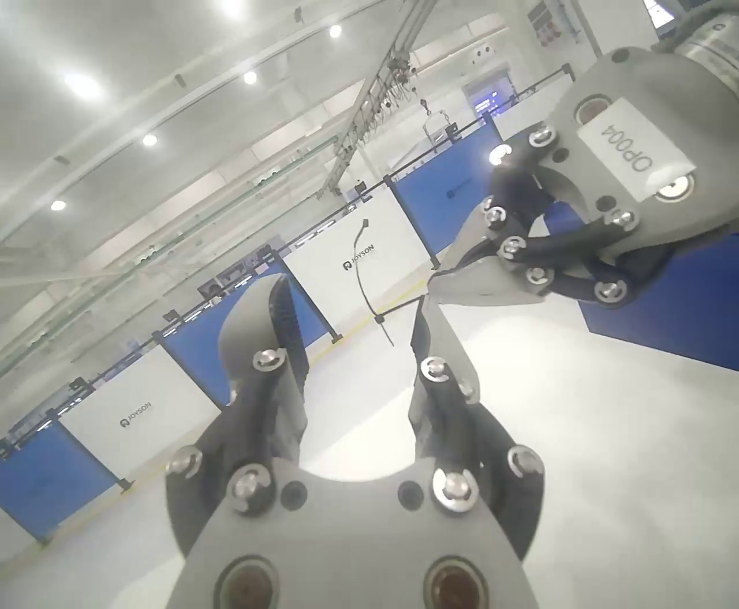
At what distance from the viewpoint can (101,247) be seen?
13.930 feet

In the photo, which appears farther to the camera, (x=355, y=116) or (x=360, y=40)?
(x=355, y=116)

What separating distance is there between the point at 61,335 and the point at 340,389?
5251 mm

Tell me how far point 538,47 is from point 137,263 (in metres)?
6.685

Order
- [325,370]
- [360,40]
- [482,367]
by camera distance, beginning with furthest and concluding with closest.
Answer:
1. [360,40]
2. [325,370]
3. [482,367]

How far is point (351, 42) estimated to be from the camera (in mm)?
3785

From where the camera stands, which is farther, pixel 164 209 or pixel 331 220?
pixel 164 209

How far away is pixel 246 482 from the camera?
0.061 meters

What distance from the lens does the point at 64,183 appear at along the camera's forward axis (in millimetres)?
2814

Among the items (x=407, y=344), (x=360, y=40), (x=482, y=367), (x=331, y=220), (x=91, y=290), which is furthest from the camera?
(x=91, y=290)

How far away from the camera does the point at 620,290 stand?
104mm

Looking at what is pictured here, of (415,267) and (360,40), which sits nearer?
(415,267)

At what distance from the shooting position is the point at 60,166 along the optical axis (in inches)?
108.91

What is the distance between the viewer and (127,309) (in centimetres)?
459.8

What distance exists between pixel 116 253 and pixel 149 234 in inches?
24.15

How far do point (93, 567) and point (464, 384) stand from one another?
134.78 inches

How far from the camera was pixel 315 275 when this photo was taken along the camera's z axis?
3018 mm

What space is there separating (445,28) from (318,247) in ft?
13.773

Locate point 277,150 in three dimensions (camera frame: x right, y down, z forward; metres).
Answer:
(-1.346, -2.587, 4.537)

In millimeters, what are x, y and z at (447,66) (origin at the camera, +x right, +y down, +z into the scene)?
(1453, -3912, 4310)

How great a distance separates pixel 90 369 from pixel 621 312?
6.176m

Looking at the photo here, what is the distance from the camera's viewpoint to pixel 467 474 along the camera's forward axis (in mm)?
61

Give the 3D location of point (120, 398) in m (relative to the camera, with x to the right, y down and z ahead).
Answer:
(-2.467, 0.967, 2.745)
